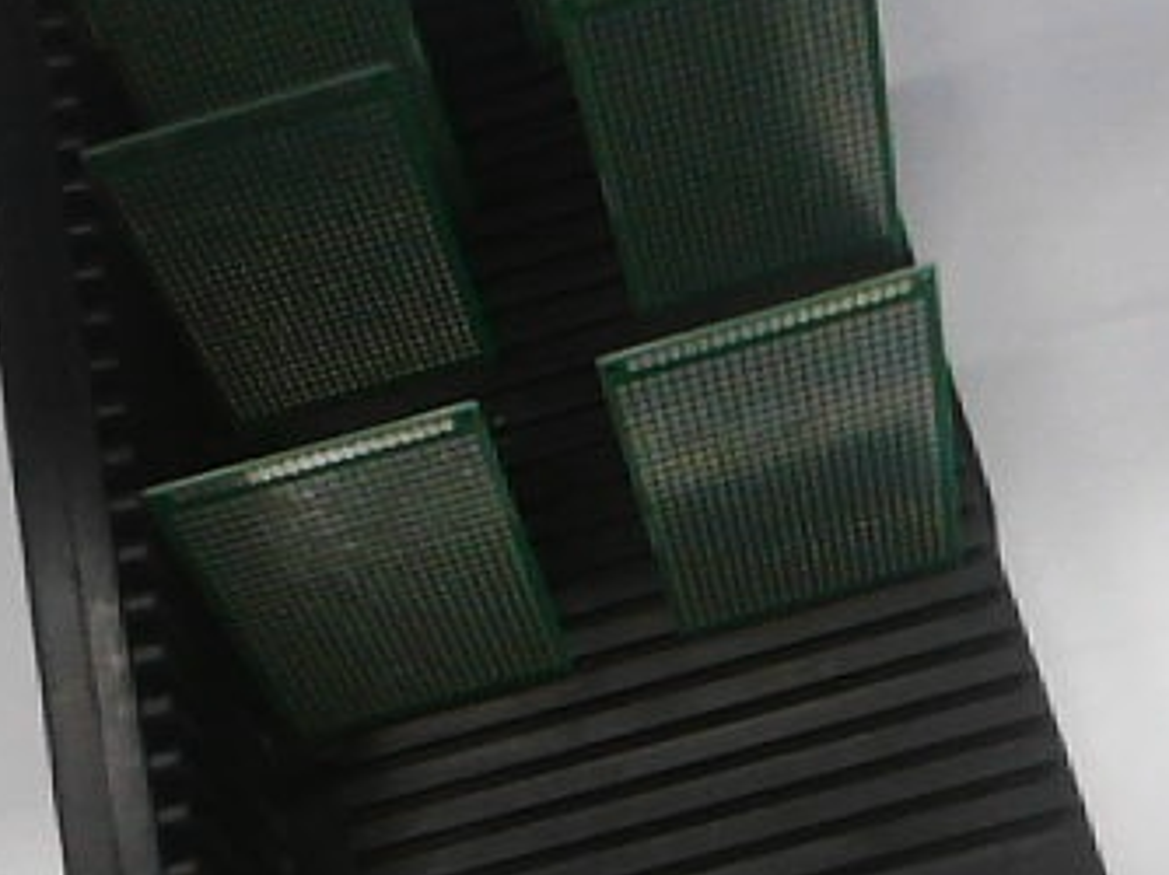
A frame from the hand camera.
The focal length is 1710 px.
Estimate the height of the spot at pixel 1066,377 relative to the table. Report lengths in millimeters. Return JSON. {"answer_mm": 0}
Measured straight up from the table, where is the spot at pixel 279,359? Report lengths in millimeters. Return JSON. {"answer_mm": 38}
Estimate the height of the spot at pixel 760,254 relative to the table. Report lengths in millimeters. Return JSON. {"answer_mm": 35}
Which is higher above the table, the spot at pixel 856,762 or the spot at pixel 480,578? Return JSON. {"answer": "spot at pixel 480,578"}
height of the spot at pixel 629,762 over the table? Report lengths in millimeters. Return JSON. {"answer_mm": 27}
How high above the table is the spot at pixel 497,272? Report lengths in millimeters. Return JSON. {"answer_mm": 24}
